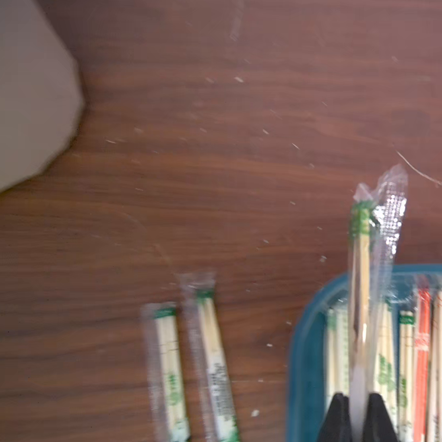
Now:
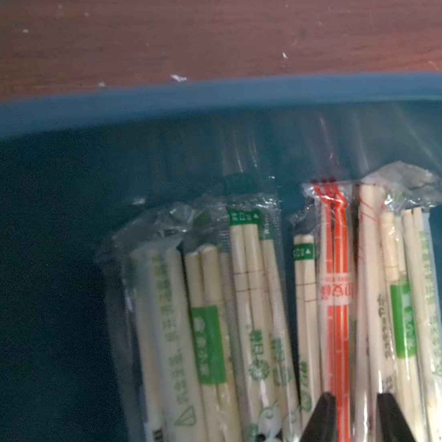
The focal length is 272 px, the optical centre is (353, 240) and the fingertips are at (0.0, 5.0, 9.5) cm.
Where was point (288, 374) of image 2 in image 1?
[393, 385]
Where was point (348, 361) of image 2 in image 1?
[426, 382]
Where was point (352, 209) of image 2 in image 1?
[432, 302]
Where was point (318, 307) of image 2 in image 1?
[413, 350]
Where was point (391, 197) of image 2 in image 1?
out of view
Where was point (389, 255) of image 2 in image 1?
out of view
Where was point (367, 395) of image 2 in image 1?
[435, 402]
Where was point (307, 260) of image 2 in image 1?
[409, 324]
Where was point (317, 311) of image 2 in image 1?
[412, 352]
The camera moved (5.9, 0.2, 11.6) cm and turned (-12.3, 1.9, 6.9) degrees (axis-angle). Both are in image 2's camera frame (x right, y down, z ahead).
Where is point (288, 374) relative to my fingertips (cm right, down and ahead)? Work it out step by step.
Match in image 1: (393, 385)
Lens distortion: small
Without the rotation = (393, 385) rotated by (12.3, -1.9, -6.9) degrees = (393, 312)
Disparity in x = 393 - 288 = 105 px
Pixels from centre = 393 - 353 = 40 px
Depth = (focal length × move right - pixels from centre × move ahead) / disparity = (272 × 5.9 - 40 × 11.6) / 105 = (1604.8 - 464) / 105 = 1140.8 / 105 = 10.9 cm
Right of the camera ≈ -2.6 cm
Down from the camera ≈ 5.0 cm
Offset = (right, down, depth) - fingertips = (-2.6, 5.0, 10.9) - (0.0, 5.0, 9.5) = (-2.6, 0.0, 1.4) cm
Would closing now pinch that exact spot? maybe
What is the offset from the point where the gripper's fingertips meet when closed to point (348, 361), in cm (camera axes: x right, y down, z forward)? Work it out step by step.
Match in image 1: (426, 382)
Lens distortion: small
Without the rotation = (426, 382) rotated by (12.3, -1.9, -6.9) degrees = (423, 305)
Disparity in x = 423 - 348 = 75 px
Pixels from centre = 423 - 353 = 70 px
Depth = (focal length × move right - pixels from centre × move ahead) / disparity = (272 × 5.9 - 70 × 11.6) / 75 = (1604.8 - 812) / 75 = 792.8 / 75 = 10.6 cm
Right of the camera ≈ -0.2 cm
Down from the camera ≈ 4.3 cm
Offset = (right, down, depth) - fingertips = (-0.2, 4.3, 10.6) - (0.0, 5.0, 9.5) = (-0.2, -0.7, 1.1) cm
Would closing now pinch that exact spot? maybe
